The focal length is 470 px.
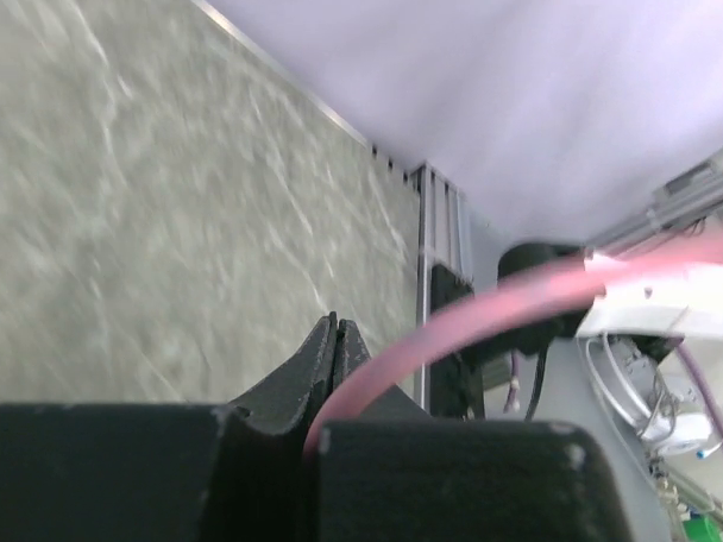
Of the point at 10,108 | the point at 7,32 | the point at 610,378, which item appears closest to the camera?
the point at 10,108

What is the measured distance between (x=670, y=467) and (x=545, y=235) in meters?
0.404

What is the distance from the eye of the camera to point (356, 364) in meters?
0.102

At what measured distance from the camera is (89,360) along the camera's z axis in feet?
0.806

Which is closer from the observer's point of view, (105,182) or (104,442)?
(104,442)

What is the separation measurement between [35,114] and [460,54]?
17.89 inches

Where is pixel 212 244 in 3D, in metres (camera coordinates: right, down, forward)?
(-0.110, -0.020, 0.341)

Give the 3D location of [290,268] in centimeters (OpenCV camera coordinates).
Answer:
(-5.8, -0.2, 38.5)

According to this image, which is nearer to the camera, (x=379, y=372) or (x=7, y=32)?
(x=379, y=372)

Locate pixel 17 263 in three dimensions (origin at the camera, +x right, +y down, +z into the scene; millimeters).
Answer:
(-183, -4, 244)

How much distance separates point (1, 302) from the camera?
0.758 feet

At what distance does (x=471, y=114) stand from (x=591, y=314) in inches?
13.24

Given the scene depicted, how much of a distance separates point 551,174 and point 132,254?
580 millimetres

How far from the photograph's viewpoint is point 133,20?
0.400 meters

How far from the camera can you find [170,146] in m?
0.358

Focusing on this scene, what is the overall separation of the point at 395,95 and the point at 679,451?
2.198ft

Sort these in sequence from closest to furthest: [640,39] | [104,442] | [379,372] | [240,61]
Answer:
[104,442]
[379,372]
[240,61]
[640,39]

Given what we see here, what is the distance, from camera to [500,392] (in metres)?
0.515

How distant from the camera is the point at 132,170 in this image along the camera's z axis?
1.064 ft

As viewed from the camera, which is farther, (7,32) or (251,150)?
(251,150)

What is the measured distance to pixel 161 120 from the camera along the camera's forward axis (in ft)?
1.197

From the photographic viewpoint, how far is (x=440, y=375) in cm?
44.2

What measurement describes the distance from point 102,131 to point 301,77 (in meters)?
0.331
